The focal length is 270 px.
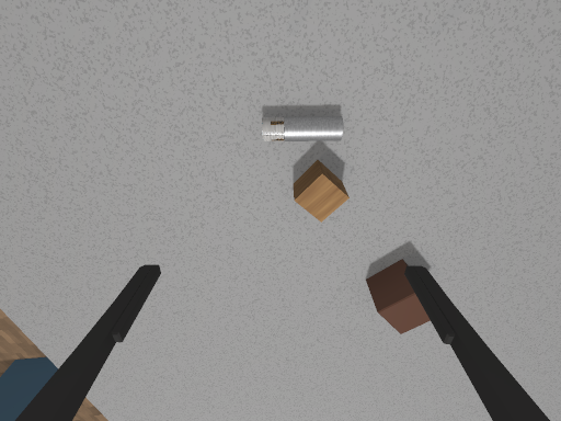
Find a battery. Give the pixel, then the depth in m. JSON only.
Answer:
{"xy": [302, 128], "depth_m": 0.235}

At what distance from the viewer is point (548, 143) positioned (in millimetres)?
261

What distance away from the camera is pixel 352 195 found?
0.953ft

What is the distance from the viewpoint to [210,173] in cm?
27.9

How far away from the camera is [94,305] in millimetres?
379

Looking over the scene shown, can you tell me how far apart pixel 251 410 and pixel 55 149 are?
0.54 metres

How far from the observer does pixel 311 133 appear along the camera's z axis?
23.6 centimetres

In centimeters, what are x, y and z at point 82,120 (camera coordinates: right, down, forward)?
(-18.2, -8.3, 25.2)

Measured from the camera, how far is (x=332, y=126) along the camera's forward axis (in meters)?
0.23

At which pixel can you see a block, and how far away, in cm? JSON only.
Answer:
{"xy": [397, 298], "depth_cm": 30.1}

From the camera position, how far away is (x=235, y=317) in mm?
390

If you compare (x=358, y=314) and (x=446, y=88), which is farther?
(x=358, y=314)

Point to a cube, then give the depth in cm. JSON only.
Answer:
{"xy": [319, 191], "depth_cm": 24.8}

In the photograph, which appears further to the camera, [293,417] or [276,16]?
[293,417]

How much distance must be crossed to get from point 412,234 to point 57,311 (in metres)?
0.48

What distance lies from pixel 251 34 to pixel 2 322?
1.90m

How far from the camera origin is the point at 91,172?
279 millimetres

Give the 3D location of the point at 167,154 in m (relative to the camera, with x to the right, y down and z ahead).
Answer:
(-0.111, -0.055, 0.268)

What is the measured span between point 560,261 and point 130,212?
510 millimetres

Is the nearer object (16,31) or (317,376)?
(16,31)
